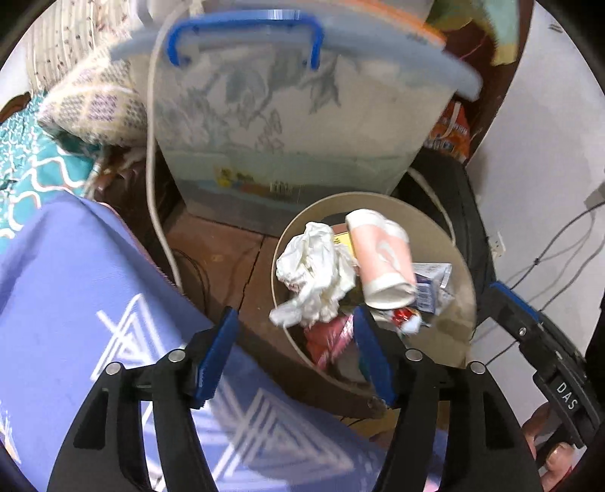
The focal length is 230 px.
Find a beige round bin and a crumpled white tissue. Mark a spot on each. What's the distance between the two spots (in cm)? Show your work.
Beige round bin: pixel (449, 242), depth ≈ 22.6 cm
Crumpled white tissue: pixel (317, 273), depth ≈ 15.3 cm
Gap across the image ≈ 16.5 cm
Depth gap = 22.6 - 15.3 = 7.3 cm
Total distance = sqrt(gap across the image^2 + depth gap^2) = sqrt(16.5^2 + 7.3^2) = 18.0 cm
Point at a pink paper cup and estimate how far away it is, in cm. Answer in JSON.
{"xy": [381, 257], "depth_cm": 19.6}
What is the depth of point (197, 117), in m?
0.24
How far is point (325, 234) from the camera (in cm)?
15.3
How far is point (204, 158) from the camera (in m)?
0.30
